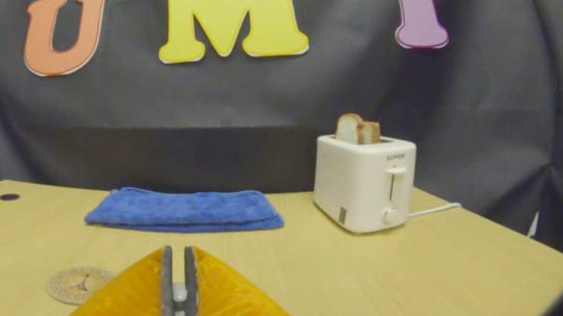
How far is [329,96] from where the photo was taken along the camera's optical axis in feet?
2.05

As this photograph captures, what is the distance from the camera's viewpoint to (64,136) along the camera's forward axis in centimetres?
61.1

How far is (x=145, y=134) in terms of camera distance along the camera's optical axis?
62.4 cm

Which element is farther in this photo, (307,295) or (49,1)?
(49,1)

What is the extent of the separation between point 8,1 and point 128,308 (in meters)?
1.12

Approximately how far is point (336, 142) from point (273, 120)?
6.30 inches

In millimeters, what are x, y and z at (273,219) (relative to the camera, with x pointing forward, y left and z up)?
(522, 9, -122)

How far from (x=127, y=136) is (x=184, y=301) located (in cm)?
62.5

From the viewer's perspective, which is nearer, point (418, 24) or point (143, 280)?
point (143, 280)

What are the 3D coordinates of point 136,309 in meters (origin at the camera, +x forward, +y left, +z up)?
(0.085, 0.044, -0.063)

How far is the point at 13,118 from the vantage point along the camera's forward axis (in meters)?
0.58

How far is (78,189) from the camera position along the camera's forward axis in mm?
627

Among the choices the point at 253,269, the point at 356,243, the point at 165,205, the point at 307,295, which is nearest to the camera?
the point at 307,295

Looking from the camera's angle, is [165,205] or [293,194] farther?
[293,194]

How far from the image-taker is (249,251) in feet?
1.42

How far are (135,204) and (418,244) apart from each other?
508 mm

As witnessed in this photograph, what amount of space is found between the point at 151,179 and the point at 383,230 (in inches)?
20.33

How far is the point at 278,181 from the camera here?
679 mm

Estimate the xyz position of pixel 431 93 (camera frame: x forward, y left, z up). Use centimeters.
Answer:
(61.3, -35.2, 14.2)

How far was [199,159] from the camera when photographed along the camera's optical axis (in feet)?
2.13

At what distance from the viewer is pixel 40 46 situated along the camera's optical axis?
0.57m

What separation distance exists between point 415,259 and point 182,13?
0.72 metres

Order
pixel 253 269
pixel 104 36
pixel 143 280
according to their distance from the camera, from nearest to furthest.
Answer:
pixel 143 280 → pixel 253 269 → pixel 104 36
